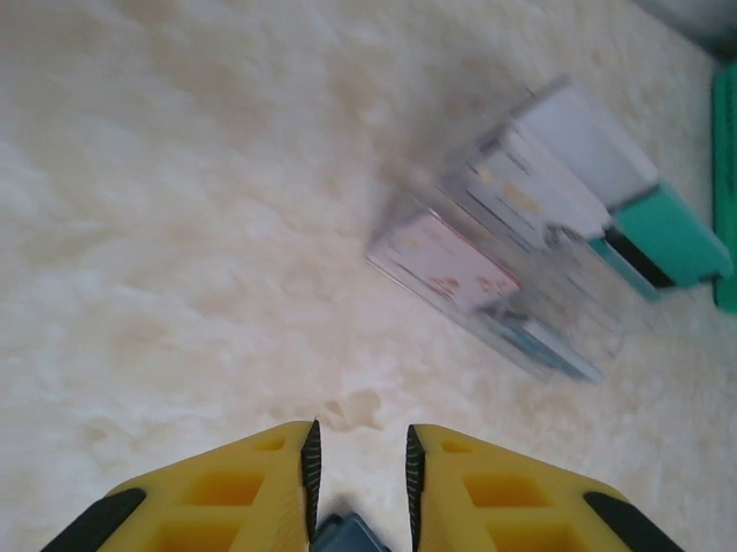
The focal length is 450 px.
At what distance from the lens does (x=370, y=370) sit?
0.994 feet

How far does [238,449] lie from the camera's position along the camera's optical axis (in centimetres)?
7.7

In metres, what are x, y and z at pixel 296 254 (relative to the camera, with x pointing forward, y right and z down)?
(0.285, -0.040, -0.016)

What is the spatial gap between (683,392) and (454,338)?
12.06 inches

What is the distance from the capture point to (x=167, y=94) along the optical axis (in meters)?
0.26

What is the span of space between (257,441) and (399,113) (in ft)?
0.95

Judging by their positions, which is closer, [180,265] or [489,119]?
[180,265]

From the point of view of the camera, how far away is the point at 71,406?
226 millimetres

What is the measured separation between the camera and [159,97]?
253mm

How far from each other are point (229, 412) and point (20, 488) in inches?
4.00

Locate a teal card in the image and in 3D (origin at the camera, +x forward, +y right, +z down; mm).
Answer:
(668, 236), at (284, 195, -28)

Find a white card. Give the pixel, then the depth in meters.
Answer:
(582,138), 0.248 meters

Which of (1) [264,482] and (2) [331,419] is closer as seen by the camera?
(1) [264,482]

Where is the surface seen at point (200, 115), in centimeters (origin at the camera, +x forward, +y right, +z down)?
(26.3, -9.3, -9.6)

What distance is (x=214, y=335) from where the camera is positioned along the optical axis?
259 mm

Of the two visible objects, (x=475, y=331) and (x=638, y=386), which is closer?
(x=475, y=331)

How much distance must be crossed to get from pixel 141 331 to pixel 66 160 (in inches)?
3.79

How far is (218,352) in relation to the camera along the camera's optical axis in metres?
0.26

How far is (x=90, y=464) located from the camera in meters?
0.23
